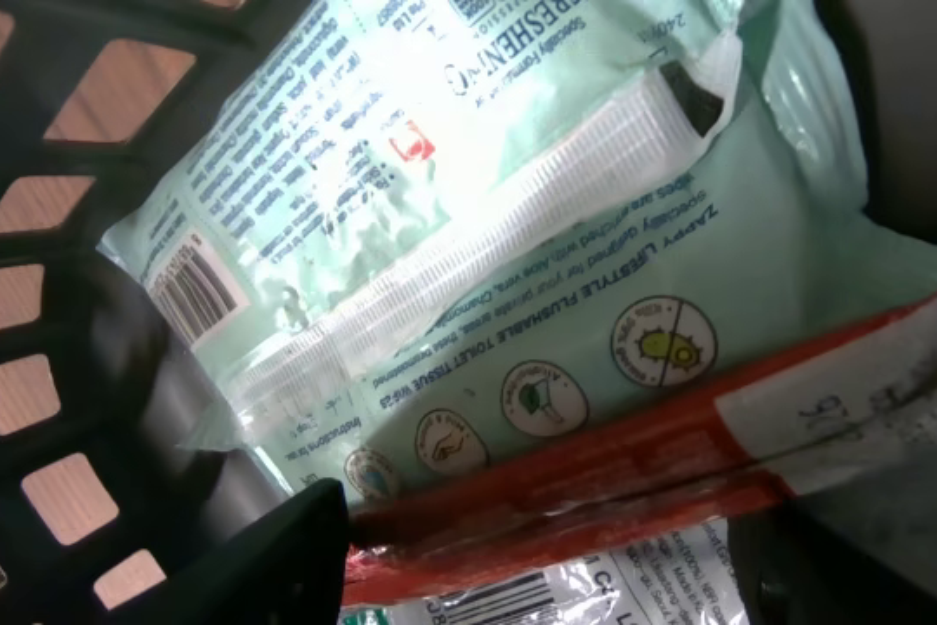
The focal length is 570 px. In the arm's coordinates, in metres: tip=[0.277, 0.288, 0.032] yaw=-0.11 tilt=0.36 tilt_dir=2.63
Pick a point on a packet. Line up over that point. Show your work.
Packet: pixel (441, 124)
Spot straight below the gripper: (531, 512)
Gap right in the picture ~ -0.010 m
Gap up in the picture ~ 0.062 m
Picture right, in the arm's axes = (cos(yaw), sin(yaw)) = (cos(-0.11), sin(-0.11)) = (0.994, -0.110)
Picture up, in the arm's axes = (-sin(yaw), cos(yaw)) = (0.110, 0.994)
Move = gap right * picture right + gap up * picture up = -0.010 * (0.994, -0.110) + 0.062 * (0.110, 0.994) = (-0.003, 0.063) m
New position = tip + move = (0.277, 0.288) + (-0.003, 0.063) = (0.274, 0.351) m
Length of the move = sqrt((-0.003)**2 + 0.063**2) = 0.063 m
Lined up to begin with (within 0.02 m)? 0.063 >= 0.02, so no
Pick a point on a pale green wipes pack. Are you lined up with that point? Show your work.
Pale green wipes pack: pixel (734, 261)
Spot straight below the gripper: (531, 512)
Gap right in the picture ~ 0.027 m
Gap up in the picture ~ 0.047 m
Picture right, in the arm's axes = (cos(yaw), sin(yaw)) = (cos(-0.11), sin(-0.11)) = (0.994, -0.110)
Picture up, in the arm's axes = (-sin(yaw), cos(yaw)) = (0.110, 0.994)
Move = gap right * picture right + gap up * picture up = 0.027 * (0.994, -0.110) + 0.047 * (0.110, 0.994) = (0.032, 0.044) m
New position = tip + move = (0.277, 0.288) + (0.032, 0.044) = (0.309, 0.332) m
Length of the move = sqrt(0.032**2 + 0.044**2) = 0.054 m
Lined up (within 0.02 m)? 0.054 >= 0.02, so no
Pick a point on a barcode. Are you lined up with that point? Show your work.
Barcode: pixel (198, 297)
Spot straight below the gripper: (531, 512)
Gap right in the picture ~ -0.060 m
Gap up in the picture ~ 0.033 m
Picture right, in the arm's axes = (cos(yaw), sin(yaw)) = (cos(-0.11), sin(-0.11)) = (0.994, -0.110)
Picture up, in the arm's axes = (-sin(yaw), cos(yaw)) = (0.110, 0.994)
Move = gap right * picture right + gap up * picture up = -0.060 * (0.994, -0.110) + 0.033 * (0.110, 0.994) = (-0.056, 0.039) m
New position = tip + move = (0.277, 0.288) + (-0.056, 0.039) = (0.221, 0.327) m
Length of the move = sqrt((-0.056)**2 + 0.039**2) = 0.068 m
Lined up (within 0.02 m)? 0.068 >= 0.02, so no
